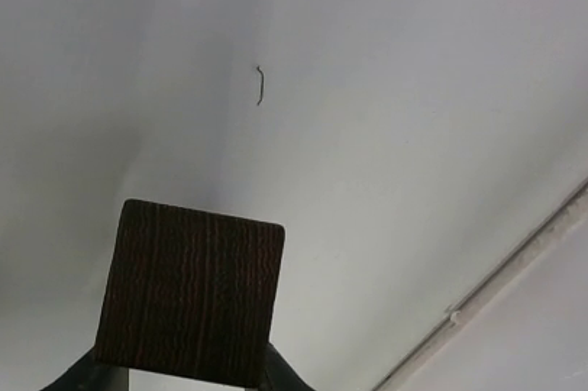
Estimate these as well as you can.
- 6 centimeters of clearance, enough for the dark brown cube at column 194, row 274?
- Yes
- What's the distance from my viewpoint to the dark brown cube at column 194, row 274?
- 11.0 centimeters
